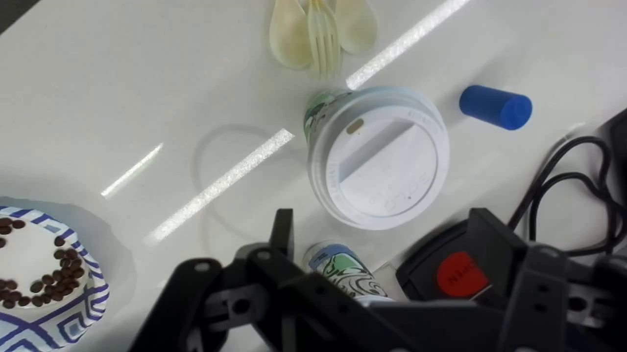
Prompt: Next: the spot at <322, 154> or the spot at <225, 206>, which is closer to the camera?
Response: The spot at <322, 154>.

Prompt: Next: the spot at <422, 286> or the spot at <497, 96>, which is closer to the camera?
Response: The spot at <497, 96>.

Prompt: What's the camera depth reading for the spot at <252, 228>? Use inches. No need to be exact. Spell it out.
Response: Fourteen inches.

Prompt: What's the depth to the spot at <439, 62>? Use inches. No need to be exact. Spell it out.
Response: Thirteen inches.

Prompt: Say the depth of the spot at <294, 82>. Use inches. No need to be exact. Spell it out.
Response: Twelve inches.

Prompt: How far is the spot at <422, 286> from the spot at <322, 154>? Use inches. No need to be exact. Spell it out.
Response: Nine inches.

Prompt: How far does the spot at <439, 62> sit from the spot at <225, 206>? Use inches. No need to be exact. Spell it out.
Response: Nine inches.

